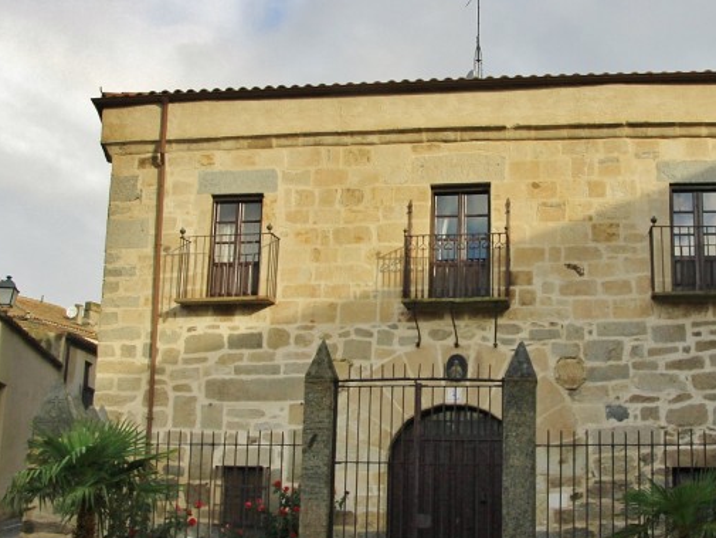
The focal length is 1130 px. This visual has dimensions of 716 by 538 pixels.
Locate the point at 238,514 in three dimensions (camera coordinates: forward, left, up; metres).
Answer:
(14.13, 1.45, -3.01)

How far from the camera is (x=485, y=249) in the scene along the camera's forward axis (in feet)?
47.0

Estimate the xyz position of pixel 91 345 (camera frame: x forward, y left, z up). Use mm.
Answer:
(28426, 6511, -1866)

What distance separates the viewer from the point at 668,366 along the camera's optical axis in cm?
1359

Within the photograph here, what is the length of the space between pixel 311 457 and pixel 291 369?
3623 millimetres

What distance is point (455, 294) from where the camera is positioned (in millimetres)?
14289

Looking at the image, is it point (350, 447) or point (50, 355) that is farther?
point (50, 355)

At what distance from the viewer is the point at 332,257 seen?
14.8 metres

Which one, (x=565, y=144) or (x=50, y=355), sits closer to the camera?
(x=565, y=144)

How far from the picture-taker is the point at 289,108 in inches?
604

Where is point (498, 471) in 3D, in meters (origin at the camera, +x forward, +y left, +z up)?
(13.41, -1.67, -2.41)

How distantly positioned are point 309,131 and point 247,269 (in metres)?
2.02

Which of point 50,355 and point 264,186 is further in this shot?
point 50,355

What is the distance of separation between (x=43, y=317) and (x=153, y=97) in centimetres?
1854

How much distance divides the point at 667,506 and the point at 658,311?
15.5 ft

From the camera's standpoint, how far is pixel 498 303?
14.0m

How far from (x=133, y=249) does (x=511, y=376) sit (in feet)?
21.9

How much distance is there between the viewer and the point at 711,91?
14.1 metres

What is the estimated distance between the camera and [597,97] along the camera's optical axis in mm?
14440

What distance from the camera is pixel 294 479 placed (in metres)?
13.7

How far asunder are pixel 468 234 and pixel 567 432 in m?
2.80
